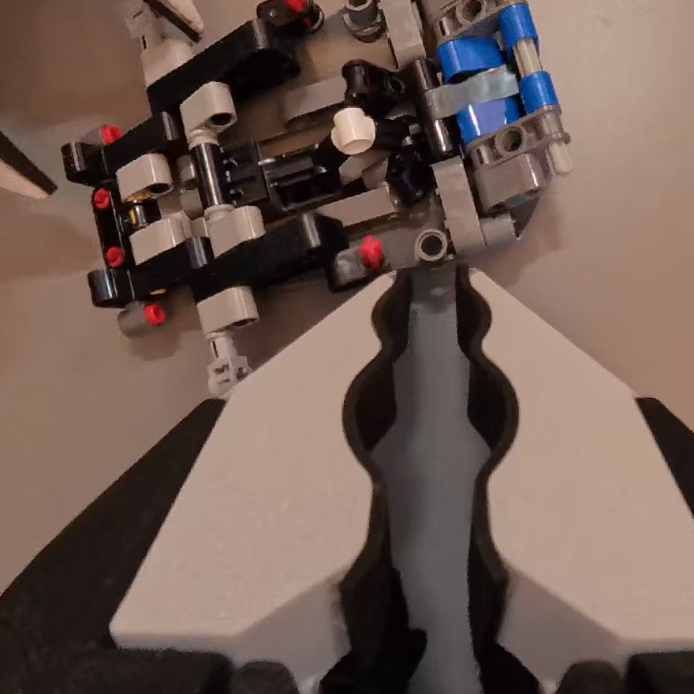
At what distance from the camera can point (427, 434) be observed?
160 mm

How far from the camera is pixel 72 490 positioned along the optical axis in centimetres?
18.8

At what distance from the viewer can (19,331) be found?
7.73 inches

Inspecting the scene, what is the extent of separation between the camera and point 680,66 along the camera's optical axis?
0.146 metres

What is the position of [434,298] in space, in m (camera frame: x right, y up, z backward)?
(0.025, 0.013, -0.161)

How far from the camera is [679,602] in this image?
6.2 centimetres

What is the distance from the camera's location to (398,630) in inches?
6.24

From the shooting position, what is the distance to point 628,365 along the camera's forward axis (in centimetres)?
14.7

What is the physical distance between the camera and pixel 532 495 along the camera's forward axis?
0.076 m

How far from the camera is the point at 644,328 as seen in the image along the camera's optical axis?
0.146 metres
